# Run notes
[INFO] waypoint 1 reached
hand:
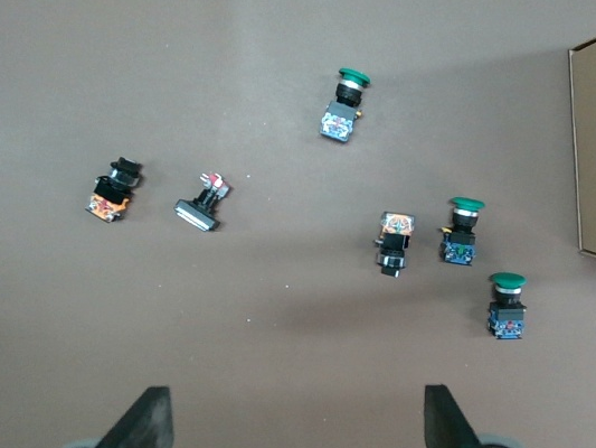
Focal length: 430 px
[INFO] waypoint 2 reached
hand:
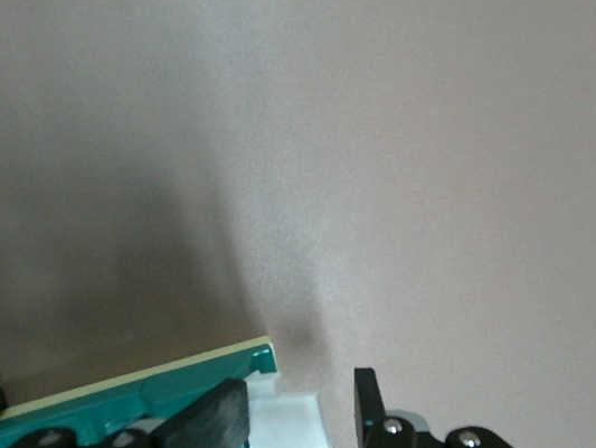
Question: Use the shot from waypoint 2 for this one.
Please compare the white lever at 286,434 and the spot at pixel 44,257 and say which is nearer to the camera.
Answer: white lever at 286,434

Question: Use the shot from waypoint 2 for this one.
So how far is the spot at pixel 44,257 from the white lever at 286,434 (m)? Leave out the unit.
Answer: 0.127

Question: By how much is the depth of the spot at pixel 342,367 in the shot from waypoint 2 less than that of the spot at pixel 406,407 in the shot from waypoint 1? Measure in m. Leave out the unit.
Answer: 0.348

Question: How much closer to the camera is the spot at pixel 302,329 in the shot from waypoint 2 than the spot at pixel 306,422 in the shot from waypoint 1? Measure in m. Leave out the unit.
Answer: 0.364

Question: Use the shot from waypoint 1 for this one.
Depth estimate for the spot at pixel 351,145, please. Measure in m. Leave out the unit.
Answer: 0.523

